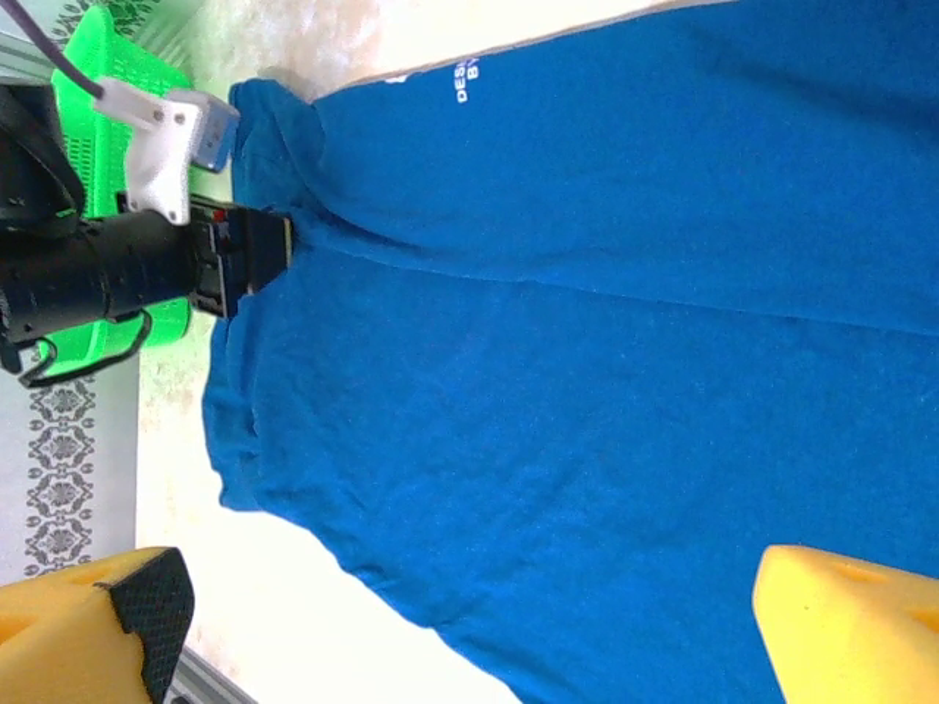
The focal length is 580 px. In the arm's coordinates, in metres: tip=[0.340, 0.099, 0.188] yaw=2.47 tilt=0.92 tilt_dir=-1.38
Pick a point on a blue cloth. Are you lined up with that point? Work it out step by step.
Blue cloth: at (587, 323)
Where the gripper would land if lowered straight down: (790, 481)
Gap right in the picture ~ -0.085 m
Gap up in the picture ~ 0.069 m
Picture right, in the arm's axes = (cos(yaw), sin(yaw)) = (cos(2.47), sin(2.47)) = (-0.783, 0.622)
Picture up, in the arm's axes = (-sin(yaw), cos(yaw)) = (-0.622, -0.783)
Move = gap right * picture right + gap up * picture up = -0.085 * (-0.783, 0.622) + 0.069 * (-0.622, -0.783) = (0.024, -0.107) m
New position = tip + move = (0.340, 0.099) + (0.024, -0.107) = (0.364, -0.008) m
Distance to move = sqrt(0.024**2 + (-0.107)**2) = 0.110 m
Lined up (within 0.02 m)? 0.110 >= 0.02, so no
